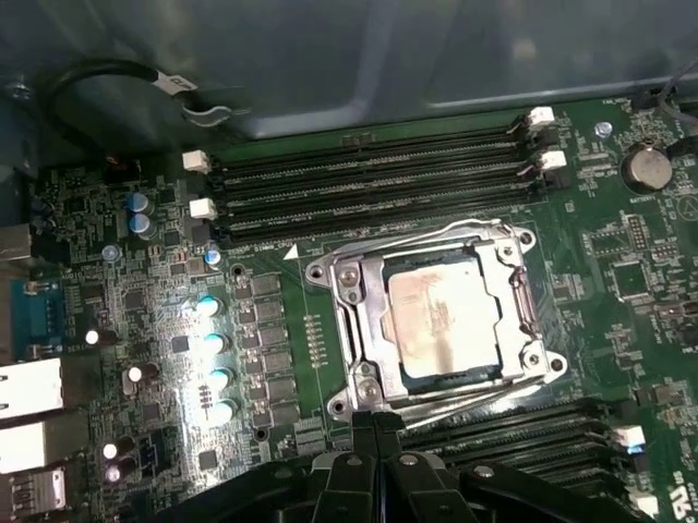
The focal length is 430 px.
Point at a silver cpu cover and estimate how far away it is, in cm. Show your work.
Position in the image: (362, 318)
Opposite edges: (340, 345), (532, 304)
Apparent size = sqrt((532 - 340)^2 + (345 - 304)^2) = 196 px
Real size ≈ 8.3 cm
Distance from the camera = focal length * real size / apparent size = 430 * 8.3 / 196 = 18.2 cm
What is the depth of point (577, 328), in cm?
18.8
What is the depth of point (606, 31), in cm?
16.0
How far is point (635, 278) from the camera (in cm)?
19.4
